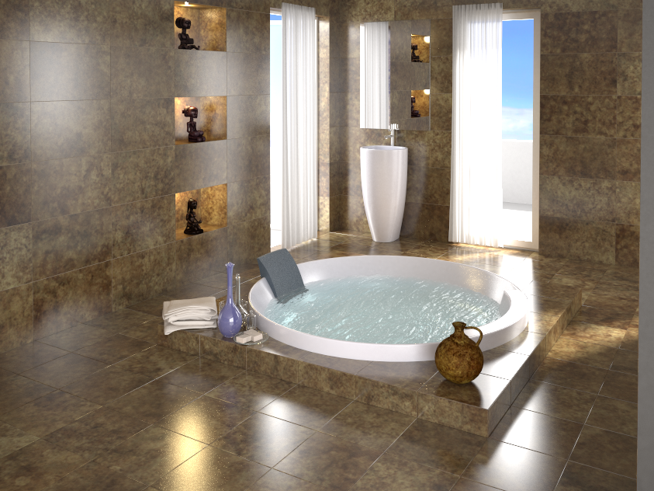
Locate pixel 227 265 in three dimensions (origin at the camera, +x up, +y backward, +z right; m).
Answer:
(-0.10, -3.86, -0.55)

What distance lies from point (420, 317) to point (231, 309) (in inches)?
47.4

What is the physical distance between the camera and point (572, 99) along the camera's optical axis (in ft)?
18.5

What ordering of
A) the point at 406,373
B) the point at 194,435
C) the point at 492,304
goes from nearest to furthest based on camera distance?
the point at 194,435 < the point at 406,373 < the point at 492,304

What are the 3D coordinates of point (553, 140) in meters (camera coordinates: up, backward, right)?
(0.91, -5.79, 1.99)

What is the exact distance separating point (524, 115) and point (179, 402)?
61.5 feet

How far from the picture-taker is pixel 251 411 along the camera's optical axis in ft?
11.2

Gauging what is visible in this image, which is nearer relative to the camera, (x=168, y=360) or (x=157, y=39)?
(x=168, y=360)

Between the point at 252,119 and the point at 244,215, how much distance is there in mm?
819

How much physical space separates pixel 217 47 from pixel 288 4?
95 centimetres

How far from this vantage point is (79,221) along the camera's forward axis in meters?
4.36

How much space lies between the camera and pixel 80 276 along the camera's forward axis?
14.6ft

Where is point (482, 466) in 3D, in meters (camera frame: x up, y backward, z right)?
(-0.86, -2.95, 0.63)

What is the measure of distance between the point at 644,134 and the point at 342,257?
3.40m

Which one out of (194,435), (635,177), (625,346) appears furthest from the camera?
(635,177)

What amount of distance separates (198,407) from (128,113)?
2102mm

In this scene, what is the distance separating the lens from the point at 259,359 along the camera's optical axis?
3.78 m

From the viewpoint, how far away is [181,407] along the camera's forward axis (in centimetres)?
344

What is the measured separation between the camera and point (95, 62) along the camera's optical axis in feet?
13.9

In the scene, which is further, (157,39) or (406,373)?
(157,39)

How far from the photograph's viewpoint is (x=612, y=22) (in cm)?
531

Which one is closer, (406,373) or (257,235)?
(406,373)

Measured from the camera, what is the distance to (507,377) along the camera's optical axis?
343 centimetres
